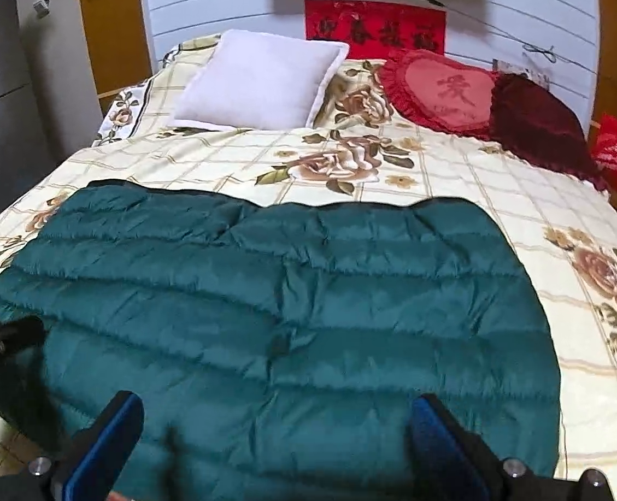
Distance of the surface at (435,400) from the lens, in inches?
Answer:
about 3.9 inches
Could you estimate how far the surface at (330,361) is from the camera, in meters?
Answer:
about 0.155 meters
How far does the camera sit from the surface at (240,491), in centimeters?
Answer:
about 10.9 centimeters
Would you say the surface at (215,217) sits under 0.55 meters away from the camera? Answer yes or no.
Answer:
yes
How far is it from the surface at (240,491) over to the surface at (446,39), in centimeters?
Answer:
about 129.3 centimeters
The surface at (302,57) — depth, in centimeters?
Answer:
about 82.5 centimeters
